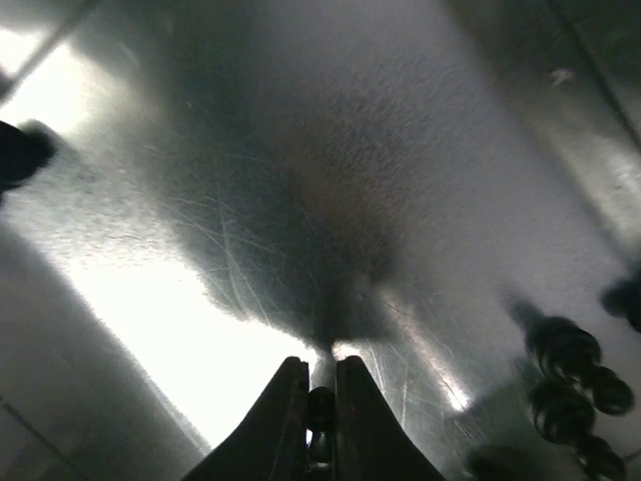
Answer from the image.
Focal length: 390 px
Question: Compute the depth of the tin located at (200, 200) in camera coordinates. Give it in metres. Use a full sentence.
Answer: Measured from the camera, the tin located at (200, 200) is 0.103 metres away.

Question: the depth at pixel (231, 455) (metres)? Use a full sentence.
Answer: From the viewpoint of this photo, pixel (231, 455) is 0.052 metres away.

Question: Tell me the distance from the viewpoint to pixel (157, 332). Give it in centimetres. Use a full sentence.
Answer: Pixel (157, 332) is at a depth of 11.2 centimetres.

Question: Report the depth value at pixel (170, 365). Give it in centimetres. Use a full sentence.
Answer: Along the camera's viewing axis, pixel (170, 365) is 11.4 centimetres out.

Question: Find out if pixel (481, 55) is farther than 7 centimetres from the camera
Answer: Yes

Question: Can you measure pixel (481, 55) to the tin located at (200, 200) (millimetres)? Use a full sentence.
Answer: The vector from pixel (481, 55) to the tin located at (200, 200) has a length of 77 millimetres.

